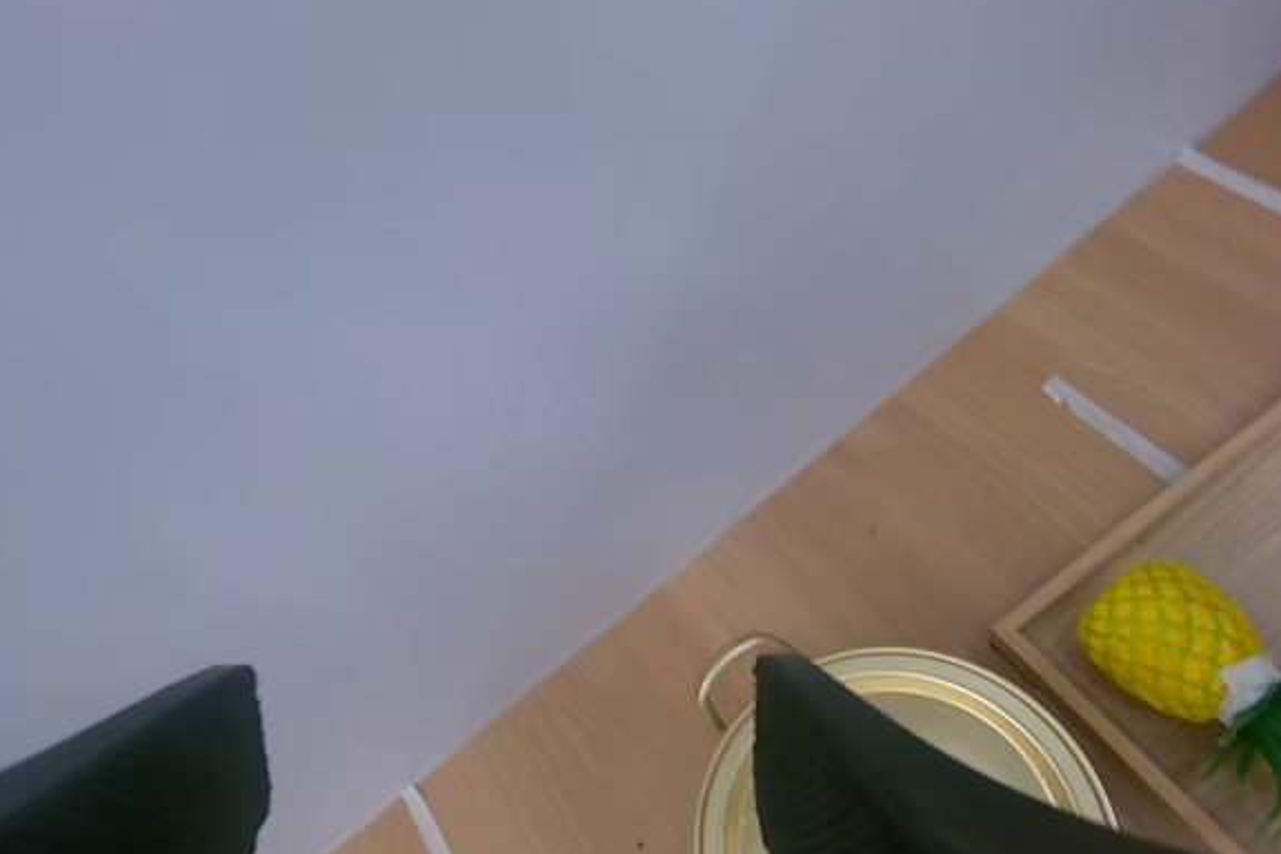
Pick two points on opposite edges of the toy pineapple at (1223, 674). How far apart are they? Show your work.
Real size ≈ 4.5 cm
Opposite edges: (1185, 719), (1258, 635)
Size in the image = √((1258 - 1185)² + (719 - 635)²) = 111 px
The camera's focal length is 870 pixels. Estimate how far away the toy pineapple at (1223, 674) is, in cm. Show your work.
Distance from the camera = focal length × real size / size in the image = 870 × 4.5 / 111 = 35.3 cm
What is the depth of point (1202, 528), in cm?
42.1
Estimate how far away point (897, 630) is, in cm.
46.7
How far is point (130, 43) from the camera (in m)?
0.20
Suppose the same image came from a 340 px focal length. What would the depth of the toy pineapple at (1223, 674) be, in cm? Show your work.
Distance from the camera = focal length × real size / size in the image = 340 × 4.5 / 111 = 13.8 cm
